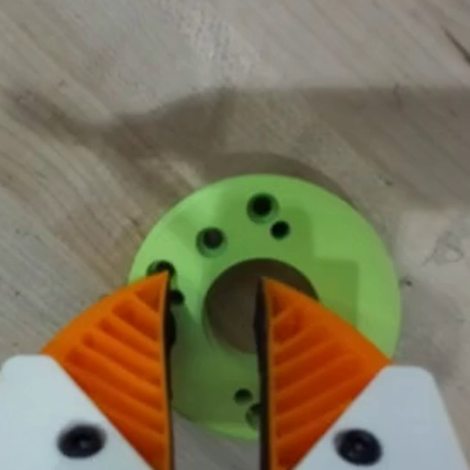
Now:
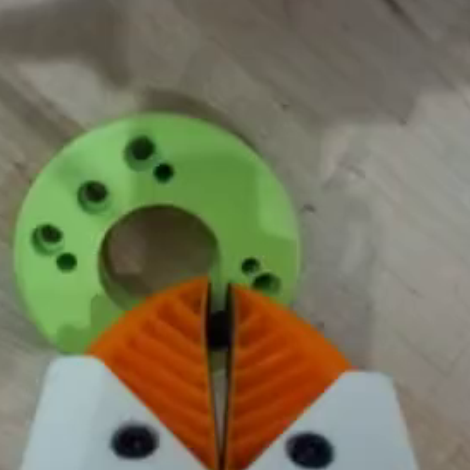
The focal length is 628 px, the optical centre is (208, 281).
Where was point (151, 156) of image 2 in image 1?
[262, 218]
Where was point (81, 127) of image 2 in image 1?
[195, 187]
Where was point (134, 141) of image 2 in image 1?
[248, 202]
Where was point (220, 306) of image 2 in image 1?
moved
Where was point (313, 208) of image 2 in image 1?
[410, 282]
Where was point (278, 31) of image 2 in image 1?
[387, 113]
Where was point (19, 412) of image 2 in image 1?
hidden
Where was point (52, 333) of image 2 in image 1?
hidden
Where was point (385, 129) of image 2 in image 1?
out of view
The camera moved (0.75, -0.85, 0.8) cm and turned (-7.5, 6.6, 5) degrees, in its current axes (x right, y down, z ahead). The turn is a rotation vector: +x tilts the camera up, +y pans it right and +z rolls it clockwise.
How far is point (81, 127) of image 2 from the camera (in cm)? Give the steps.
Match in image 1: (195, 187)
Lens distortion: small
With the camera's turn undone = (195, 187) rotated by (7.5, -6.6, -5) degrees = (108, 104)
Shift in x = 108 - 81 = 27 px
Pixels from centre = 108 - 208 = -100 px
Depth = (focal length × move right - pixels from centre × move ahead) / shift = (628 × 0.75 - (-100) × 0.8) / 27 = (471 - (-80)) / 27 = 551 / 27 = 20.4 cm
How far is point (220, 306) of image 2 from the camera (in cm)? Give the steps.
Match in image 1: it moved, so can't triangulate
Depth ≈ 19.7 cm
